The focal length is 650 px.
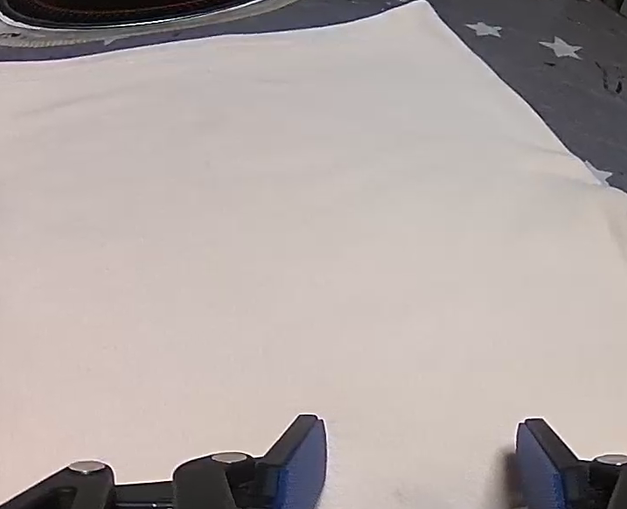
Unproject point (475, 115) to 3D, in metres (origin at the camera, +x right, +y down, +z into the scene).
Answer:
(0.074, -0.065, 0.290)

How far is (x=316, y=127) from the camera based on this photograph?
279mm

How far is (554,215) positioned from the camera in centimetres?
23.8

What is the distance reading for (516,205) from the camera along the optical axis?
242 millimetres

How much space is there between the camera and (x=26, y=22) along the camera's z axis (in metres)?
0.389

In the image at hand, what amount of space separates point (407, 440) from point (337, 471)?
21 mm

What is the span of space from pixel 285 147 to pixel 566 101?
16.2 cm

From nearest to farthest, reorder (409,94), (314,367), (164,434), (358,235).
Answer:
(164,434) → (314,367) → (358,235) → (409,94)

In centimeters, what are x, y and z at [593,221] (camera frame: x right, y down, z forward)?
(10.7, -1.3, 23.4)

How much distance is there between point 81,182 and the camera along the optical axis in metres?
0.245

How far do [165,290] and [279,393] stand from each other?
0.054 meters

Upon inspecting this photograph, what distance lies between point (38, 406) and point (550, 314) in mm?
159

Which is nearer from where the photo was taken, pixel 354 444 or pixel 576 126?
pixel 354 444

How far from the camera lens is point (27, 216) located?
22.9 cm

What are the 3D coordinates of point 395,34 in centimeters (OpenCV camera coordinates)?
(4.2, -12.1, 34.1)

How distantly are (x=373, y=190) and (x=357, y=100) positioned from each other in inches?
2.63

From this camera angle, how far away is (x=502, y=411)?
17.3 centimetres

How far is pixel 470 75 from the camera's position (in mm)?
316

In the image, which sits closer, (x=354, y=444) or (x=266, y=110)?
(x=354, y=444)

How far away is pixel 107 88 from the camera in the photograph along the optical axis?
295 millimetres

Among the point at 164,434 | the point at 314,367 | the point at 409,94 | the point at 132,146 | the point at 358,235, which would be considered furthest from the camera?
the point at 409,94

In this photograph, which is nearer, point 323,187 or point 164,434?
point 164,434

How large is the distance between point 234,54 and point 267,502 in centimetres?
26.6
